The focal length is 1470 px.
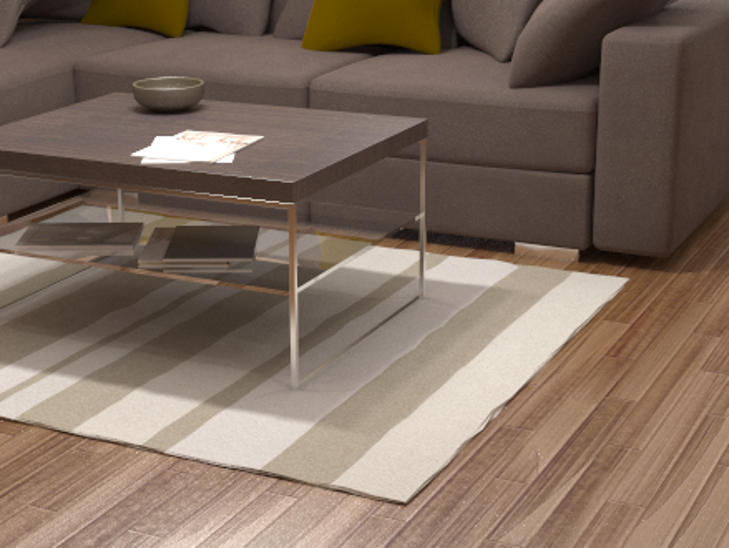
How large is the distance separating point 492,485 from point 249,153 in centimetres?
118

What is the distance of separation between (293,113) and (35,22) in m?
2.31

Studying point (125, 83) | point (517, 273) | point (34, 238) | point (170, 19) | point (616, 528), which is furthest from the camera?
point (170, 19)

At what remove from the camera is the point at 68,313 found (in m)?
4.38

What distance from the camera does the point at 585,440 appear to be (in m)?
3.51

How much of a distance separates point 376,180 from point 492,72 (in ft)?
1.77

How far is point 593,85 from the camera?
4916 millimetres

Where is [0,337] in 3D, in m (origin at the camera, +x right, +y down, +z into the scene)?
(-1.04, 0.18, 4.16)

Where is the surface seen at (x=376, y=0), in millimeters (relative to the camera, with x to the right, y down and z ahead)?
(41, -1013, 5473)

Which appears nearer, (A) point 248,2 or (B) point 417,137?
(B) point 417,137

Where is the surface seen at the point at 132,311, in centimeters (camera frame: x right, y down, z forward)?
(-70, 11, 440)

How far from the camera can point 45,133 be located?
418 cm

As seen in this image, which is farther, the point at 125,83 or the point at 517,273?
the point at 125,83

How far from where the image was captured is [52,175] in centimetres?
393

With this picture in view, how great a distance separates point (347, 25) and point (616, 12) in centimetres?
117

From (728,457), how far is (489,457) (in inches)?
21.5

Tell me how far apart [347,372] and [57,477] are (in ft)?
3.01

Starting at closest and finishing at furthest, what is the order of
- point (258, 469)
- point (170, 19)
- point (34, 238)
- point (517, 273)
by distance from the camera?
point (258, 469) < point (34, 238) < point (517, 273) < point (170, 19)

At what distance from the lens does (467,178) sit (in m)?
4.95

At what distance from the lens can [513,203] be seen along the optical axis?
193 inches

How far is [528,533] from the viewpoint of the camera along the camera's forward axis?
3.06m

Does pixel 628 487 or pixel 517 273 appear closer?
pixel 628 487

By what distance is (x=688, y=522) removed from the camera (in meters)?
3.11
